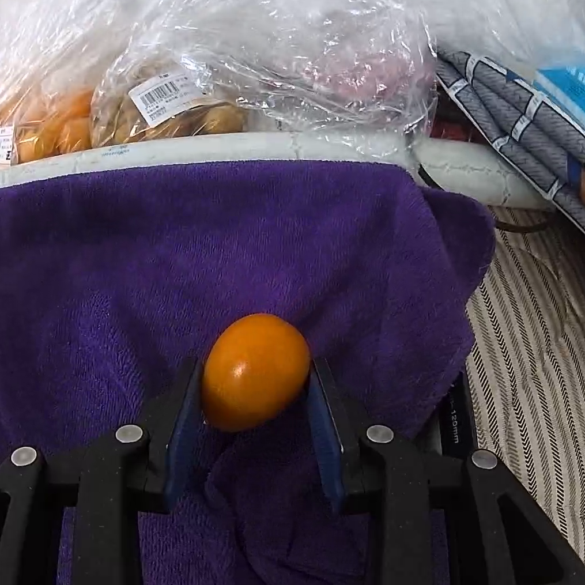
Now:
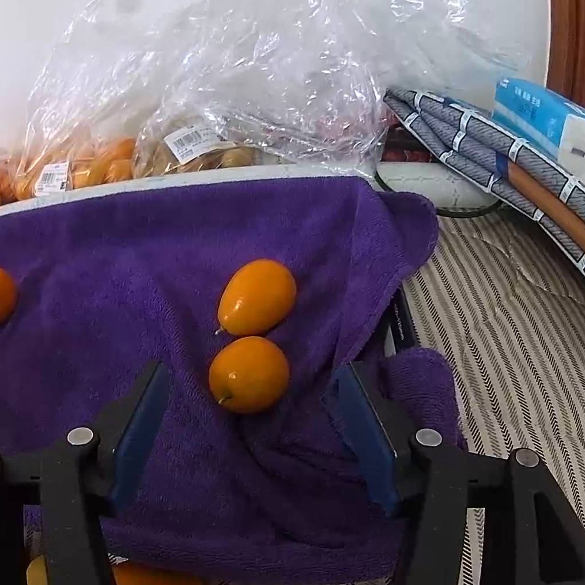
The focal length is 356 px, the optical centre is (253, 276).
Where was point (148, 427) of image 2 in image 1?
on the gripper
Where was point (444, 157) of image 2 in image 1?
[498, 143]
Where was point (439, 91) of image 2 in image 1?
[501, 59]
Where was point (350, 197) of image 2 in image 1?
[385, 195]
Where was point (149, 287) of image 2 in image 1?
[108, 318]
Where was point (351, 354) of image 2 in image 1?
hidden
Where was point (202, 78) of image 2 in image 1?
[180, 14]
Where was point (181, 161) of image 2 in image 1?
[151, 123]
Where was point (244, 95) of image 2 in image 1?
[236, 37]
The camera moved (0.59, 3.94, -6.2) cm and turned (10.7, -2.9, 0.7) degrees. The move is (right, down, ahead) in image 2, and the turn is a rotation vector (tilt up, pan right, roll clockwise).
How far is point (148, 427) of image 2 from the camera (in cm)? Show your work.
Same point in image 1: it moves with the camera, so can't triangulate
Depth by eye ≈ 8.7 cm
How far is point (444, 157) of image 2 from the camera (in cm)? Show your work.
Same point in image 1: (498, 143)
Lens distortion: too large to triangulate
Depth by eye ≈ 22.2 cm
